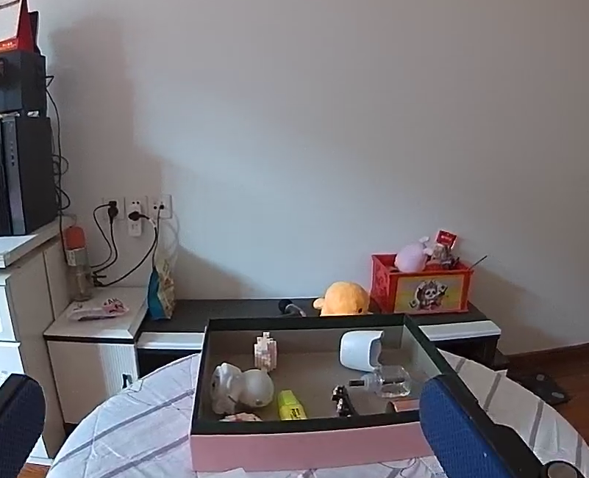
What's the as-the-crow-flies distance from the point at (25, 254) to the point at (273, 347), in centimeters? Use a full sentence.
The 3D distance between the point at (25, 254) and the point at (273, 347) comes to 98.7 cm.
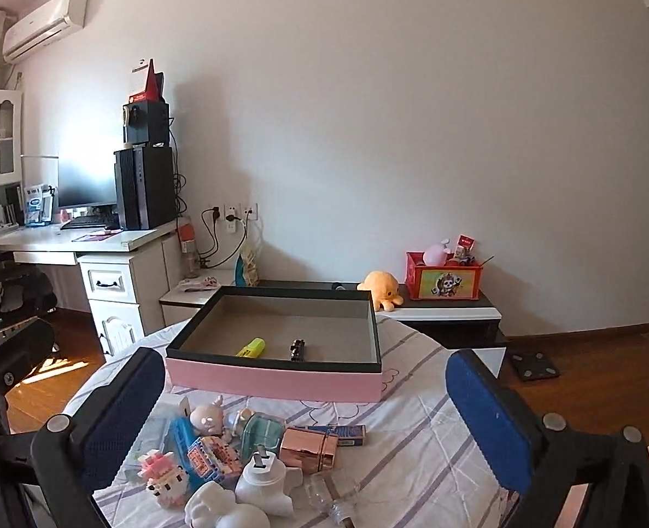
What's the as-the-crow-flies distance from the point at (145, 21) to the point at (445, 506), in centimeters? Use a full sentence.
The 3D distance between the point at (145, 21) and the point at (445, 506) comes to 225.9 cm.
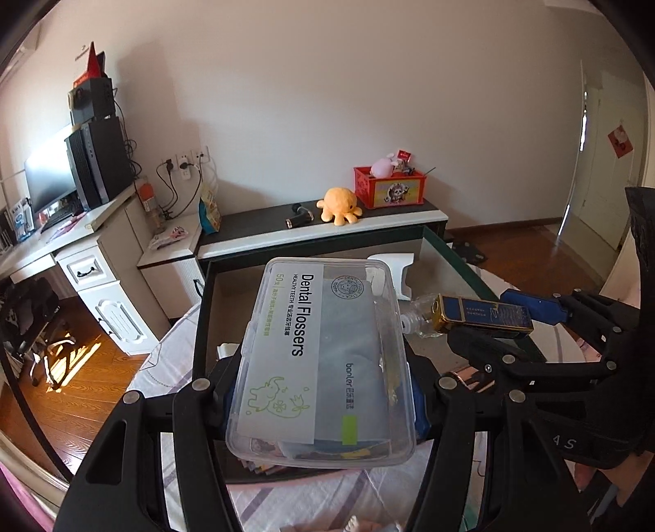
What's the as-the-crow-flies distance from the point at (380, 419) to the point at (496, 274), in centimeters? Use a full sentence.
The 3D distance between the point at (380, 419) and the point at (496, 274) comes to 173.2 cm.
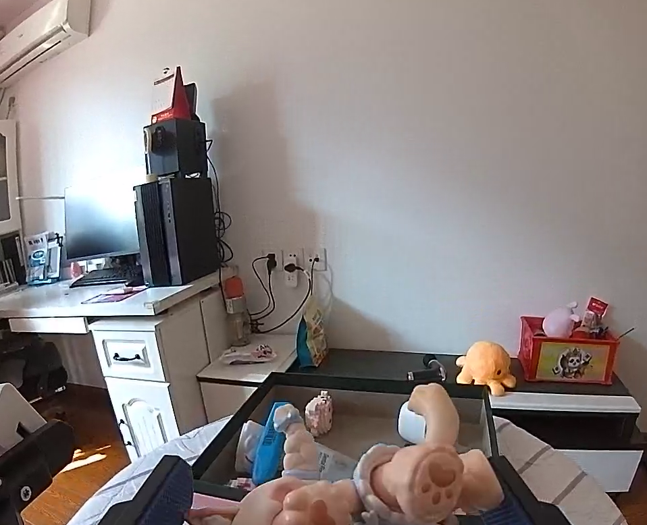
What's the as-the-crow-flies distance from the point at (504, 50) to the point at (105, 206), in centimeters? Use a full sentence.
The 3D distance between the point at (504, 50) and the point at (105, 206) comes to 169.9 cm.
